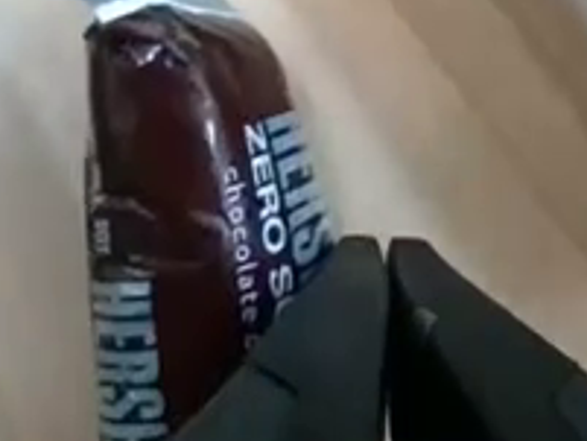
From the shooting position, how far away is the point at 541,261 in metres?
0.11

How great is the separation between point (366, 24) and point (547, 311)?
39 millimetres

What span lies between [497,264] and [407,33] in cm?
2.8

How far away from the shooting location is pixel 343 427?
67 millimetres

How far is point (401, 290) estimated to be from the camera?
0.09 meters

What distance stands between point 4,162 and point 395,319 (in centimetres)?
4.7

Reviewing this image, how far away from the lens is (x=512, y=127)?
109 millimetres

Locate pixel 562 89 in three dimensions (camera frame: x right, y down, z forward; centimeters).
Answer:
(3.1, -1.5, 10.9)

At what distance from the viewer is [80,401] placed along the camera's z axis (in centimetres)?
10.5

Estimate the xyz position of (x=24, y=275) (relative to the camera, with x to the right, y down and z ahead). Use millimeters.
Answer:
(-29, 6, 105)

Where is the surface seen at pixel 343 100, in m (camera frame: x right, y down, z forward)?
(0.006, -0.014, 0.108)

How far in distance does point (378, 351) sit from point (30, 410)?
0.146 feet

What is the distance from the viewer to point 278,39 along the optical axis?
0.352 ft

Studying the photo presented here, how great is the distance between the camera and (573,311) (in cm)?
10.8

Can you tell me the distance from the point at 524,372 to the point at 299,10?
0.170ft

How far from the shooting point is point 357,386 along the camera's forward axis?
0.07m

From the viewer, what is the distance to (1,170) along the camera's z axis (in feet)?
0.34
